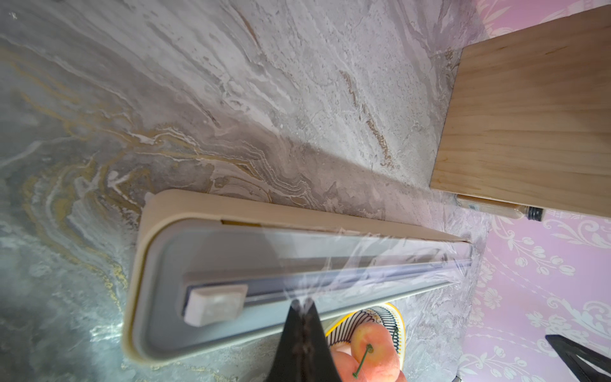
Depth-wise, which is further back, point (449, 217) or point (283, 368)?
Point (449, 217).
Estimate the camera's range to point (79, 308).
10.6 centimetres.
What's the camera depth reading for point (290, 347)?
6.8 centimetres.
